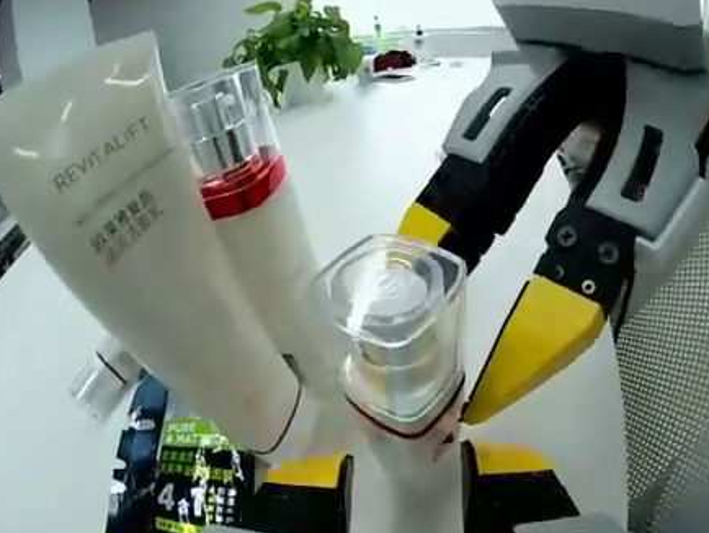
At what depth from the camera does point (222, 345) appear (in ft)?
0.347

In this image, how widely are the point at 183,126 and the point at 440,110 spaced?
612mm

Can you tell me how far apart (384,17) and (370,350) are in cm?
247.4

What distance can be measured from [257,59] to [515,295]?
0.901 m

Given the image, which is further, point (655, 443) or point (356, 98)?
point (356, 98)

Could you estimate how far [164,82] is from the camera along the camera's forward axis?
8.0 cm

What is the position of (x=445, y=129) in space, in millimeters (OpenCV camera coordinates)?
(138, -218, 504)

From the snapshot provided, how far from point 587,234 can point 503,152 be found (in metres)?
0.041

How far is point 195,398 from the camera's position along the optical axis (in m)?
0.103

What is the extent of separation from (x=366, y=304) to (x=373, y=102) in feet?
2.597

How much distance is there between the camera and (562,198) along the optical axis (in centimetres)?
29.9

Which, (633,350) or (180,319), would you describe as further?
(633,350)

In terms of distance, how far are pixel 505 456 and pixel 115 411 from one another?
0.259 m

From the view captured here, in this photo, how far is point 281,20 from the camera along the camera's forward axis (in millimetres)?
743

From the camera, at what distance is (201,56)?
223.2 cm

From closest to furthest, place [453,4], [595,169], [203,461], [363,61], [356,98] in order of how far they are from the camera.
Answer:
[595,169] < [203,461] < [356,98] < [363,61] < [453,4]

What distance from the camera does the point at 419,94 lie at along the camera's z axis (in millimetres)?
767

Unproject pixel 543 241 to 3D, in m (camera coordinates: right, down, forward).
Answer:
(0.154, -0.023, 0.253)

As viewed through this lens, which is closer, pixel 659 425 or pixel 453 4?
pixel 659 425

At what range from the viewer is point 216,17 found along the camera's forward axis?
2.013 metres

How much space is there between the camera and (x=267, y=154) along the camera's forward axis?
0.405 feet

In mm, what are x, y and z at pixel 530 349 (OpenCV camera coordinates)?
(44, 20, 77)

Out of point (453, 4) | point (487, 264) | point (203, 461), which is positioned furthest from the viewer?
point (453, 4)
